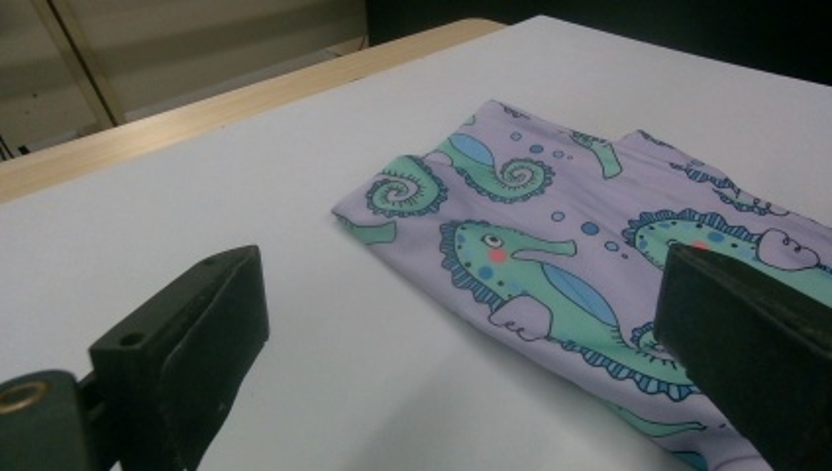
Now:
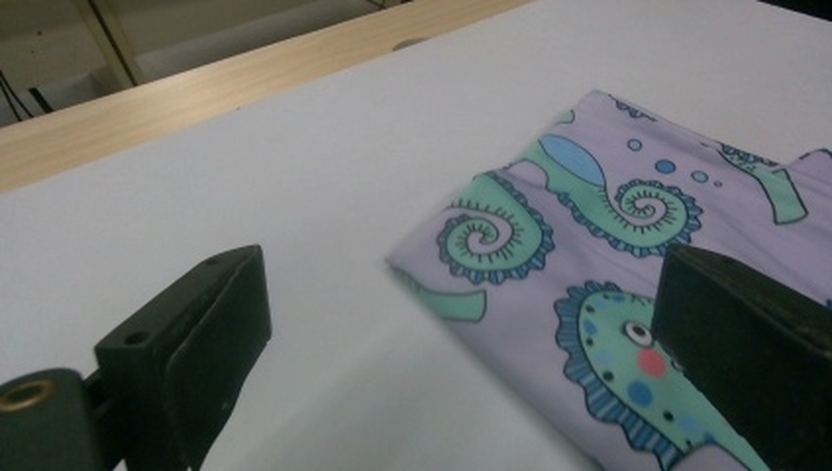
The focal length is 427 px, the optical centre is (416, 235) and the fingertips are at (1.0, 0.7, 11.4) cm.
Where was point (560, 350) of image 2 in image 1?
[441, 253]
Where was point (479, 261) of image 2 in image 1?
[393, 205]
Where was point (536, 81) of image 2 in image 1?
[455, 100]
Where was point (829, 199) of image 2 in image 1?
[636, 160]
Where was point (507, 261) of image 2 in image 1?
[411, 206]
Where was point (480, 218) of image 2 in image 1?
[396, 181]
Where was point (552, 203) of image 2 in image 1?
[452, 174]
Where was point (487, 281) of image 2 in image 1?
[397, 216]
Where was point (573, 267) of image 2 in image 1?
[460, 212]
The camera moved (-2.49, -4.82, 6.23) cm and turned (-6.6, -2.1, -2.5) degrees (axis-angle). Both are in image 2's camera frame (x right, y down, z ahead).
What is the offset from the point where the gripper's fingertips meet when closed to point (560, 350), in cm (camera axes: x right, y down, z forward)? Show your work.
In image 1: (441, 253)
Lens distortion: small
Without the rotation = (441, 253) rotated by (6.6, 2.1, 2.5) degrees = (457, 205)
Shift in y = 205 - 350 = -145 px
Pixels from centre = 205 - 235 = -30 px
Depth = (focal length * move down - pixels from centre * move ahead) / shift = (427 * (-4.82) - (-30) * 6.23) / (-145) = (-2058.14 - (-186.9)) / (-145) = -1871.24 / (-145) = 12.9 cm
Right of the camera = (x - centre x) * depth / focal length = (560 - 416) * 12.9 / 427 = 4.4 cm
Down from the camera = (y - centre y) * depth / focal length = (350 - 235) * 12.9 / 427 = 3.5 cm
Offset = (right, down, depth) - fingertips = (4.4, 3.5, 12.9) - (1.0, 0.7, 11.4) = (3.4, 2.8, 1.5) cm
Between the fingers? no
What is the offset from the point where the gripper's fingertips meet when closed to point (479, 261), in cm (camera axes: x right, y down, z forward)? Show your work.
In image 1: (393, 205)
Lens distortion: small
Without the rotation = (393, 205) rotated by (6.6, 2.1, 2.5) degrees = (411, 154)
Shift in y = 154 - 261 = -107 px
Pixels from centre = 154 - 235 = -81 px
Depth = (focal length * move down - pixels from centre * move ahead) / shift = (427 * (-4.82) - (-81) * 6.23) / (-107) = (-2058.14 - (-504.63)) / (-107) = -1553.51 / (-107) = 14.5 cm
Right of the camera = (x - centre x) * depth / focal length = (479 - 416) * 14.5 / 427 = 2.1 cm
Down from the camera = (y - centre y) * depth / focal length = (261 - 235) * 14.5 / 427 = 0.9 cm
Offset = (right, down, depth) - fingertips = (2.1, 0.9, 14.5) - (1.0, 0.7, 11.4) = (1.1, 0.2, 3.1) cm
Between the fingers? no
